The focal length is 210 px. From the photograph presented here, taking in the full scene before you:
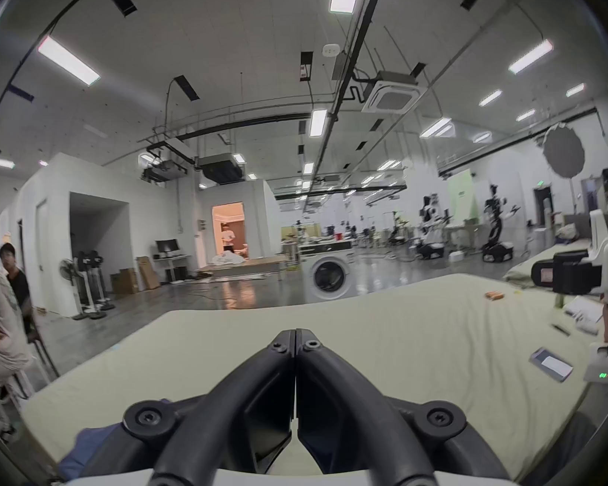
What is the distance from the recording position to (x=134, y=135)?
17.089 ft

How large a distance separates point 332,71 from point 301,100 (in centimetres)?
152.0

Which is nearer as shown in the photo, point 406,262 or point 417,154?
point 406,262

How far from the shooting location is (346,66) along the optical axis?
2669 millimetres

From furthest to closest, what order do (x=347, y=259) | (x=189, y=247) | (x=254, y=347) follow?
(x=189, y=247)
(x=347, y=259)
(x=254, y=347)

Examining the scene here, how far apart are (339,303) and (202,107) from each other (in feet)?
22.841

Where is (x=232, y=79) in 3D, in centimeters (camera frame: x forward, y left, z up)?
(426.7, 186.3, 439.1)

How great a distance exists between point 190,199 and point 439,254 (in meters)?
7.493

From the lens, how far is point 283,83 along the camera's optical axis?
4.881 meters

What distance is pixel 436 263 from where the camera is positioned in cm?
410.2

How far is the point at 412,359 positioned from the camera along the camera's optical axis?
510 mm

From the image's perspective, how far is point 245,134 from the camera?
7.557 meters

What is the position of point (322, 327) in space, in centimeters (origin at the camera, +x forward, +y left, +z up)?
(83.6, -7.9, -35.6)

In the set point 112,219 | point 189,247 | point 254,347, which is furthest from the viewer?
point 189,247

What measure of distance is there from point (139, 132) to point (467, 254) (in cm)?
1085.0

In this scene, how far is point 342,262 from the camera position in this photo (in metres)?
2.273

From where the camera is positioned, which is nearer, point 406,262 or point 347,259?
point 347,259

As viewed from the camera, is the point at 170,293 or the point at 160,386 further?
the point at 170,293

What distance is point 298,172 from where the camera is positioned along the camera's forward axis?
912.5cm

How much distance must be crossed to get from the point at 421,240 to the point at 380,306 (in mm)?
4686

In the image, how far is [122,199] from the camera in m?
3.887

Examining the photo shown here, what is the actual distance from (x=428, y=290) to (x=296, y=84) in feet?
20.660

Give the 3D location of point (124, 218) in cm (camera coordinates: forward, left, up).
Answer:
(411.8, 463.7, 61.3)
